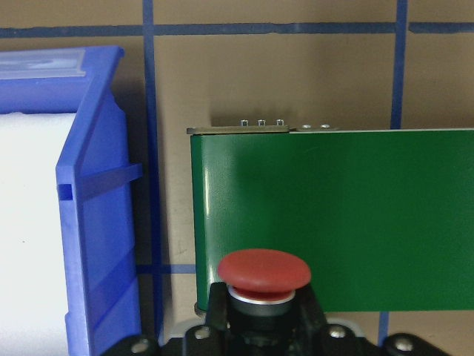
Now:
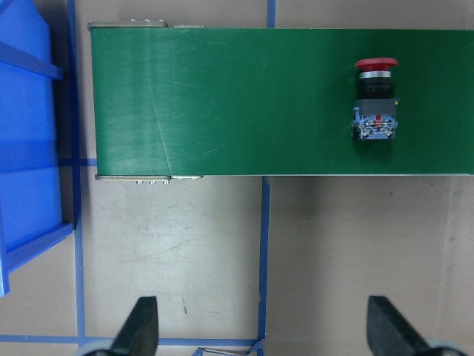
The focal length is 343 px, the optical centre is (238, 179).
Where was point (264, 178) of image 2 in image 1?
hidden
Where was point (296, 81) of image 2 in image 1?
[454, 194]
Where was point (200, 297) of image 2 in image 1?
out of view
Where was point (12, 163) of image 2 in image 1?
[101, 312]
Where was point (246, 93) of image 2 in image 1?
[389, 210]
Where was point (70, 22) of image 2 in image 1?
[150, 107]
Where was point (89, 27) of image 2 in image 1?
[191, 133]
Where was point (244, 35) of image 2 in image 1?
[388, 139]
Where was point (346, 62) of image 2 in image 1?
out of view
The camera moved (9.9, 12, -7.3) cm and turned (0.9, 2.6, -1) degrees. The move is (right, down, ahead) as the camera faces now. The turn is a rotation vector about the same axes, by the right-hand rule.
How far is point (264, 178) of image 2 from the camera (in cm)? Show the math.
Same point in image 1: hidden, so can't triangulate
Depth ≈ 43.6 cm
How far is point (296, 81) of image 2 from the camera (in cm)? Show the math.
Same point in image 1: (454, 194)
Lens distortion: small
Corrected for the turn = (454, 194) rotated by (-0.9, -2.6, 1) degrees = (433, 202)
Parallax in x = 433 − 296 = 137 px
Pixels from centre = 433 − 238 = 195 px
Depth = (focal length × move right − pixels from centre × move ahead) ÷ parallax = (343 × 9.9 − 195 × (-7.3)) ÷ 137 = (3395.7 − (-1423.5)) ÷ 137 = 4819.2 ÷ 137 = 35.2 cm
